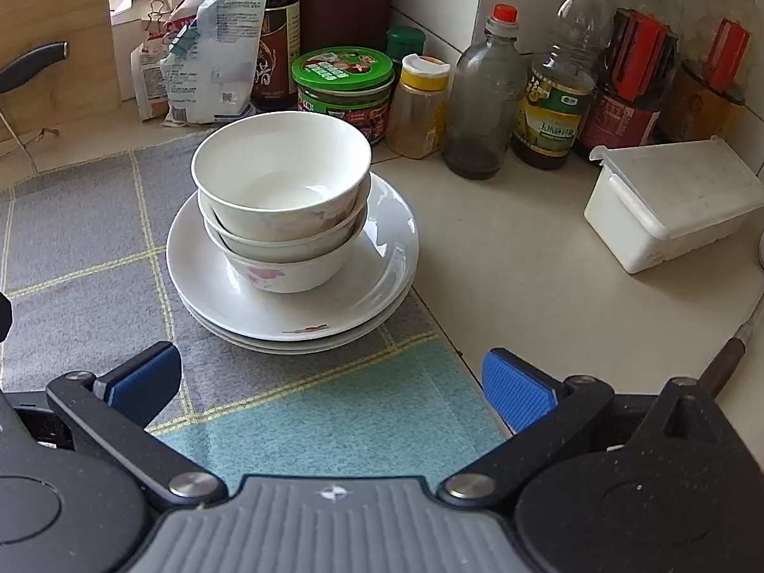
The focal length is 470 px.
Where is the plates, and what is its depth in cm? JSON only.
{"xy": [381, 274], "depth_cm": 32.3}
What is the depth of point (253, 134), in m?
0.315
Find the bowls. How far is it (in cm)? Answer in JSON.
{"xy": [284, 174], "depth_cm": 32.3}
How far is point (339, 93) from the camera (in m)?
0.426
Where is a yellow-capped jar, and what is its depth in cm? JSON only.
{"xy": [422, 104], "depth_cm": 43.7}
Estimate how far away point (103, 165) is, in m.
0.457
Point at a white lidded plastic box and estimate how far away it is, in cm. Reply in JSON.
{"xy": [671, 199], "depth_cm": 33.5}
